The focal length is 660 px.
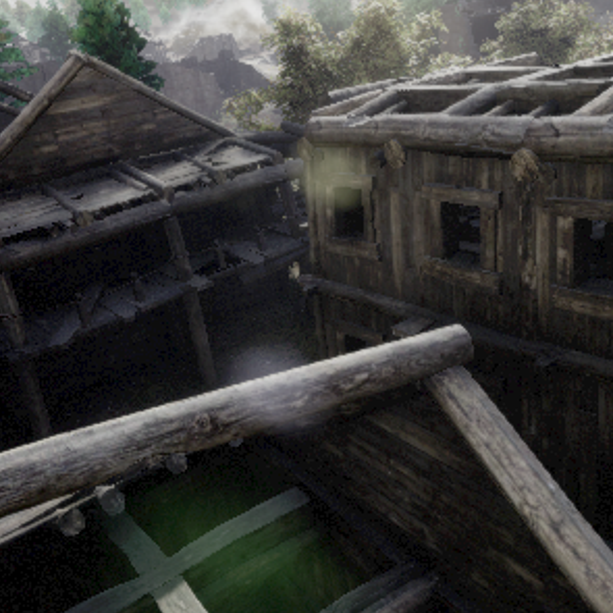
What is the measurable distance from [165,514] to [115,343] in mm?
9405

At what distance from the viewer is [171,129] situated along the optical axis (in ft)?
65.2

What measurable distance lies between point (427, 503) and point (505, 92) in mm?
6643

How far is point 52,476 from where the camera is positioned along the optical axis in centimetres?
503

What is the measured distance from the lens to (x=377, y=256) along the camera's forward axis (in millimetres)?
10927

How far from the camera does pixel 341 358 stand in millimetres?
6423

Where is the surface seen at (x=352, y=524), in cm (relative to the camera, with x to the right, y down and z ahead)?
(59, 277, 871)

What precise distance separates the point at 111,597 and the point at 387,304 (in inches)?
229

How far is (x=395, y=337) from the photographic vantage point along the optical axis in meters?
11.3

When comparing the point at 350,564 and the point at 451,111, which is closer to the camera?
the point at 350,564

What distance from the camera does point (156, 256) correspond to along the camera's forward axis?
19562 mm

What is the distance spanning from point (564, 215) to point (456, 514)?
374 cm

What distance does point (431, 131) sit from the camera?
9.21m

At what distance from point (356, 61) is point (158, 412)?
20936mm

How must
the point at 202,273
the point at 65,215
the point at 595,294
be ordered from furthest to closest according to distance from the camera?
the point at 202,273 > the point at 65,215 > the point at 595,294

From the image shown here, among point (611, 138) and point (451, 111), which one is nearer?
point (611, 138)

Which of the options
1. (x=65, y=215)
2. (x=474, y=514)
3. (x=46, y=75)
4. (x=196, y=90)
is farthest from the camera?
(x=196, y=90)

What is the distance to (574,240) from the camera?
8028 mm

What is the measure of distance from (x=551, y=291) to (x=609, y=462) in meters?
2.33

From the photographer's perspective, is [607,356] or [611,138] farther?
[607,356]

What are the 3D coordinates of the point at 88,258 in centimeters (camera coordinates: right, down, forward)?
(-608, -139, 1853)

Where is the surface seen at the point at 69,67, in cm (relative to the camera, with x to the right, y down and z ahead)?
(-635, -645, 1750)

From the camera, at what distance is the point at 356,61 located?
23744 mm
